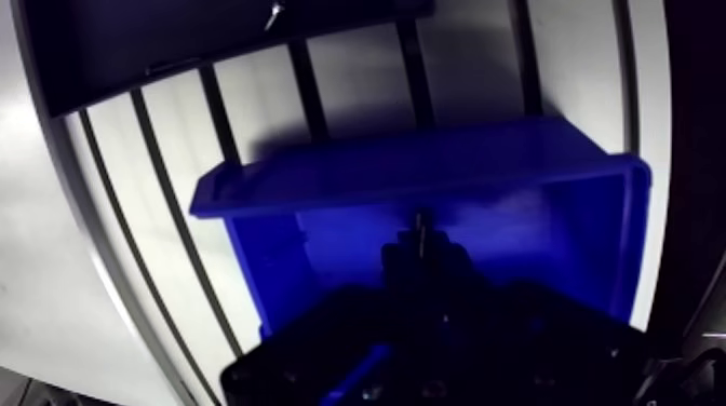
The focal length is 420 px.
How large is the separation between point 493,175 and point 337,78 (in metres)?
0.095

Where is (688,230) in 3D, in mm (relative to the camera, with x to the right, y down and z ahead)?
(1117, 76, 1015)

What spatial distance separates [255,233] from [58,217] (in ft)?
0.565

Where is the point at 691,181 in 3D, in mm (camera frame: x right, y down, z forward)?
(1056, -78, 944)

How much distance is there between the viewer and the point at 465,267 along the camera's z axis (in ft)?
0.475

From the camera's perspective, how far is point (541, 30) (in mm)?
152

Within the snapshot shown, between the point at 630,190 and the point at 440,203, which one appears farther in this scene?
the point at 440,203

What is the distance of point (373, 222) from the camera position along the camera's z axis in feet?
0.678

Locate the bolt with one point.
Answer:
(416, 225)

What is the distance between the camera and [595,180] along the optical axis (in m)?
0.132

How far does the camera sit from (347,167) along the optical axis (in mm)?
152

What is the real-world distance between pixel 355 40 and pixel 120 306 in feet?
0.807

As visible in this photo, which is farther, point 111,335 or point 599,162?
point 111,335

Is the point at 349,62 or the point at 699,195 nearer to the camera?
the point at 349,62

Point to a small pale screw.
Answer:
(274, 15)

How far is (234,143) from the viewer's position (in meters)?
0.214

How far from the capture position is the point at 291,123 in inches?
7.70

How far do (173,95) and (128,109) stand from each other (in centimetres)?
3.6

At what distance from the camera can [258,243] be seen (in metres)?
0.196
